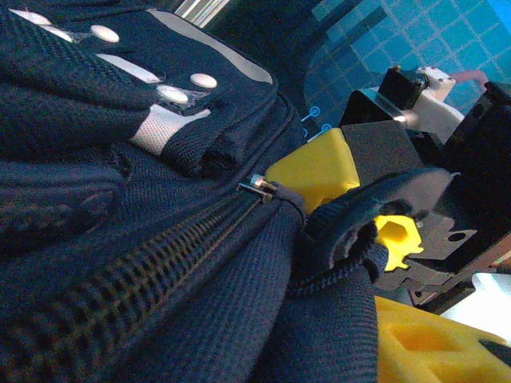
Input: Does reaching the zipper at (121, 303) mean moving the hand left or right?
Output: left
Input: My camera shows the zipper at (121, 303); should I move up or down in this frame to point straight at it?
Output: up
